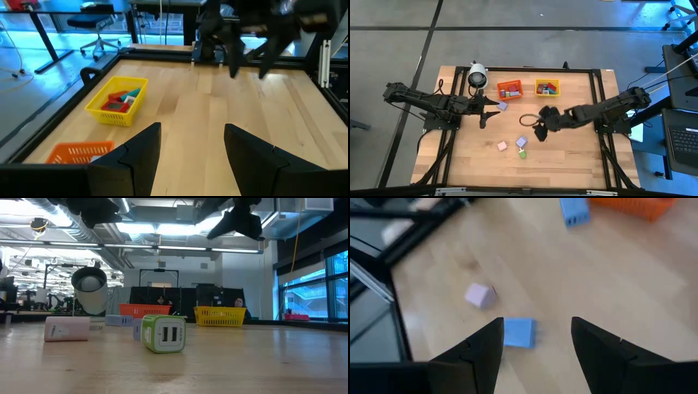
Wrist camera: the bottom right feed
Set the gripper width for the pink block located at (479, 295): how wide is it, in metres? Probably around 0.060 m.
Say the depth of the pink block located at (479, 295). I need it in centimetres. It's roughly 33.3 cm from the lens.
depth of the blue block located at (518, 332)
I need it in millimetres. Maybe 282 mm.
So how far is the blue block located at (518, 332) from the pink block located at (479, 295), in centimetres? Roughly 10.9 cm in a straight line.
